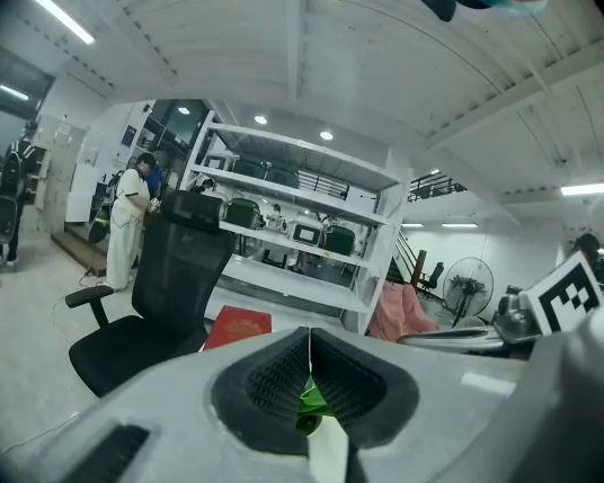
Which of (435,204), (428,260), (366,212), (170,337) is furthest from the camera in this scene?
(428,260)

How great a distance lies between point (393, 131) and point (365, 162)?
1183 millimetres

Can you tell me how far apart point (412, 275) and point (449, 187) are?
2942 millimetres

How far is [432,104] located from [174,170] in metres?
6.667

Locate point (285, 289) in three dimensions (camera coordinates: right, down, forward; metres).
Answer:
(-0.141, 0.414, 1.418)

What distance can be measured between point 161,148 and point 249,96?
4093 millimetres

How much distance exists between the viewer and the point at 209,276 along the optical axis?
2.377ft

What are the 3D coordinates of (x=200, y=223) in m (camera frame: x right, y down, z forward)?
(-0.486, -0.087, 0.747)

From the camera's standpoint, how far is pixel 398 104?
1557 millimetres

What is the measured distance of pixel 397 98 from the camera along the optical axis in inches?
58.22

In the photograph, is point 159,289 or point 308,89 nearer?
point 159,289

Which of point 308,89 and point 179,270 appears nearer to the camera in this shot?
point 179,270

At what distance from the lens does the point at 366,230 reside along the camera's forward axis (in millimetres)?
2035

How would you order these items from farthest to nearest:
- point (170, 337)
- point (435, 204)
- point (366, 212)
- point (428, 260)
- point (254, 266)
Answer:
point (428, 260) → point (435, 204) → point (254, 266) → point (366, 212) → point (170, 337)

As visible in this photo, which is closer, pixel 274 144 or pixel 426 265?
pixel 274 144

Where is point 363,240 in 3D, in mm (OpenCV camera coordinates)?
(777, -16, 2074)

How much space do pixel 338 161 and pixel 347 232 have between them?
66.0 centimetres

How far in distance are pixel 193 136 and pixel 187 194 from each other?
641.4cm

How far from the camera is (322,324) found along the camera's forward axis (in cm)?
184.0

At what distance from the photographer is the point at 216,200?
0.764 m

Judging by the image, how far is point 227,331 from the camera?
1.396 feet

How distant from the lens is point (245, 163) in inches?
57.01

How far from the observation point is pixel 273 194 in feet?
5.600
